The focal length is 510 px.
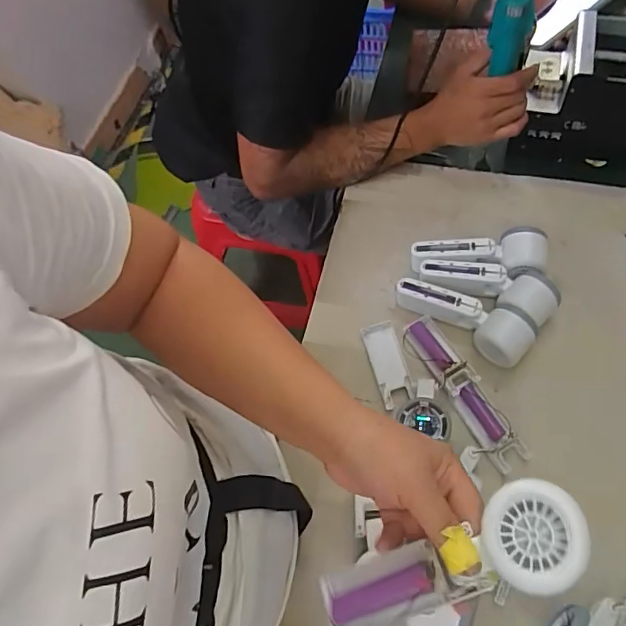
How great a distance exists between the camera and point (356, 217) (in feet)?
2.327

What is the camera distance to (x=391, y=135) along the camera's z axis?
677 millimetres

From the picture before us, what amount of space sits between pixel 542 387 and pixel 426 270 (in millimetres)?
193

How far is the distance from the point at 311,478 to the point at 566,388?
307 mm

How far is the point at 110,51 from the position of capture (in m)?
1.873

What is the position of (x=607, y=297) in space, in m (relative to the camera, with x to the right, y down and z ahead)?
(0.359, -0.019, 0.577)

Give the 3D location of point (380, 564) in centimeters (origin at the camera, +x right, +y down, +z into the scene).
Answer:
(4.5, 15.9, 32.5)

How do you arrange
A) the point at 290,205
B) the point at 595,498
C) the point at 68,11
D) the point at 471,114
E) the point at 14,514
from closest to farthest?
the point at 14,514 < the point at 595,498 < the point at 471,114 < the point at 290,205 < the point at 68,11

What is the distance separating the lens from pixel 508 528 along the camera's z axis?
0.902 ft

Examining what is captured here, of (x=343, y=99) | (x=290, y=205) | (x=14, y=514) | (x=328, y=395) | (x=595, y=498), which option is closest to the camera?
(x=14, y=514)

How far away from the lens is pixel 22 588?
193 millimetres

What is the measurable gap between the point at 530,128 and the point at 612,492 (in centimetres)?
46.8

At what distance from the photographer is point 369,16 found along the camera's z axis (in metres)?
1.369

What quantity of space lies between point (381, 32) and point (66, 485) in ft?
5.408

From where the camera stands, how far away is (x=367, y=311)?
24.84 inches

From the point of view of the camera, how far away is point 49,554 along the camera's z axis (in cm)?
20.0

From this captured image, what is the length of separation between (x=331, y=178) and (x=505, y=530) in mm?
535

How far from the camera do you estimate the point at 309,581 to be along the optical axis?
50.2 cm

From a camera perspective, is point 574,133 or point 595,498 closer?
point 595,498

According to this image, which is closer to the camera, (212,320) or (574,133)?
(212,320)

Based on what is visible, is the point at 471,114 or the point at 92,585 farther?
the point at 471,114

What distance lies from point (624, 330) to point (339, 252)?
0.369 meters

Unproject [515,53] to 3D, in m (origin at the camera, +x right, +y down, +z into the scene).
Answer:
(0.249, -0.316, 0.584)
